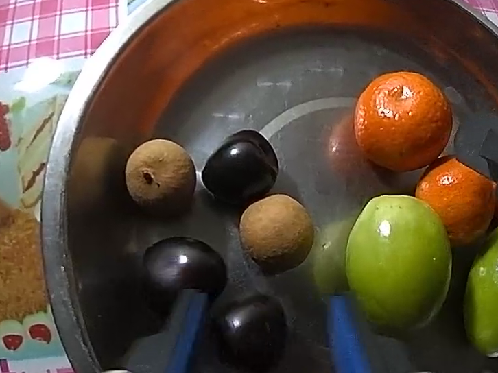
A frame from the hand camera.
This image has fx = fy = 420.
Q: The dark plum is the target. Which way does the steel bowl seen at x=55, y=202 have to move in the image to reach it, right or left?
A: Right.
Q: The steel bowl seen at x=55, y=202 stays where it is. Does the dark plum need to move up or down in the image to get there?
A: Up.
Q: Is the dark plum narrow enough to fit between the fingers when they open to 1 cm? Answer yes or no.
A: No.
